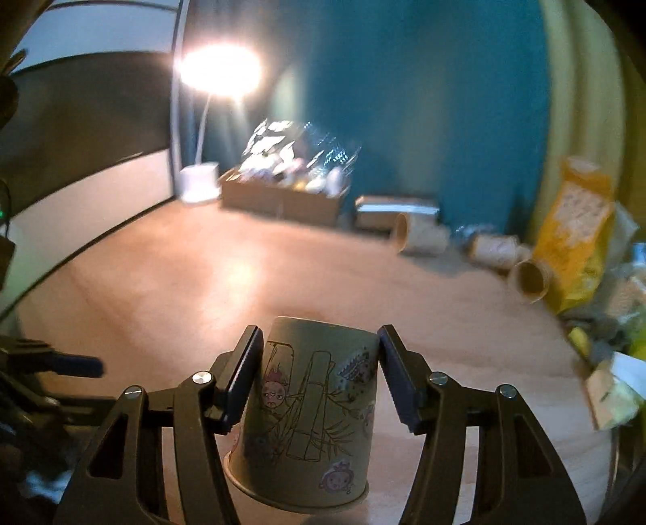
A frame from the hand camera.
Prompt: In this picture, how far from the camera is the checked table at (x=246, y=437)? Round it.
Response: Not visible

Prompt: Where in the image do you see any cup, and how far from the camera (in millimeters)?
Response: (x=308, y=408), 84 millimeters

